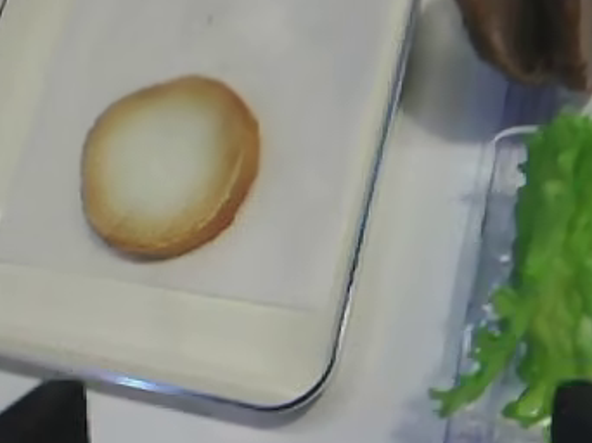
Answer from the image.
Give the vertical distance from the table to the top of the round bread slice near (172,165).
About 21mm
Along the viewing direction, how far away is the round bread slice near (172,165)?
About 411mm
